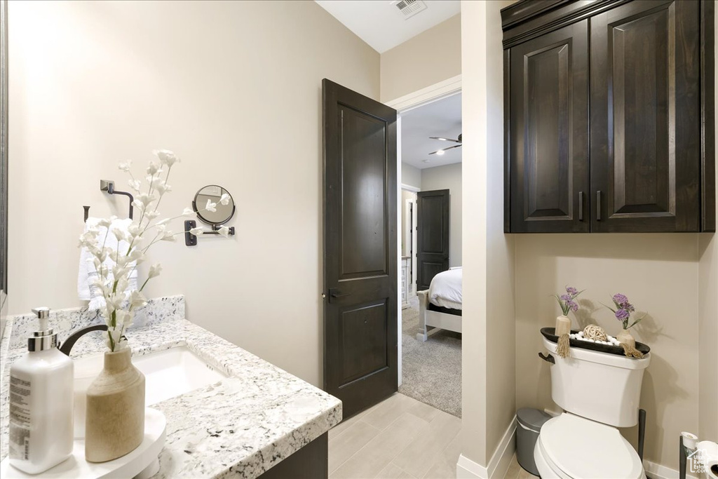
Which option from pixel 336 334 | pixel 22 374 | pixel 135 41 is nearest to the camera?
pixel 22 374

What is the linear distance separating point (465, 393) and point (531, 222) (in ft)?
3.26

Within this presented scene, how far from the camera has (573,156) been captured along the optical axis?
159 cm

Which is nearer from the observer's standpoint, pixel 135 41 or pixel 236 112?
pixel 135 41

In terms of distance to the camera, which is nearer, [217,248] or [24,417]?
[24,417]

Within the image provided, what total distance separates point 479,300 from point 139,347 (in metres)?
1.47

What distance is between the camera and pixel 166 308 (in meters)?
1.46

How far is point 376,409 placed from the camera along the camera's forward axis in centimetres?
240

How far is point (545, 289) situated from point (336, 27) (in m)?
2.34

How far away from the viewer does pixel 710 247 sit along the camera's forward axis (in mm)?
1360

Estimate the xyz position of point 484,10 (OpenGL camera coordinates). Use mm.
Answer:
(634, 1158, -1575)

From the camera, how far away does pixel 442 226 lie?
21.1ft

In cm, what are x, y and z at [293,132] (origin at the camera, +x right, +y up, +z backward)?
(-43, 70, -202)

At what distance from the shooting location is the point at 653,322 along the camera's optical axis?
5.39ft

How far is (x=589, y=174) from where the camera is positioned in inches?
61.1

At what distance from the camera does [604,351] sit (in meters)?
1.54

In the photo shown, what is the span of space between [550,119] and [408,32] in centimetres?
142

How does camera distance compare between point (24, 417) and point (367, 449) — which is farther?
point (367, 449)

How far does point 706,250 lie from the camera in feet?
4.63

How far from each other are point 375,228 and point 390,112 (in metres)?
0.97

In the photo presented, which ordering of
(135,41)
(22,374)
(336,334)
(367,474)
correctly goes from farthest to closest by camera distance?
(336,334) > (367,474) > (135,41) > (22,374)

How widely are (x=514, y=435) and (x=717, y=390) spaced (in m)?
1.03

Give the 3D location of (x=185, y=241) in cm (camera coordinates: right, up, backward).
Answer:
(-86, -1, -155)
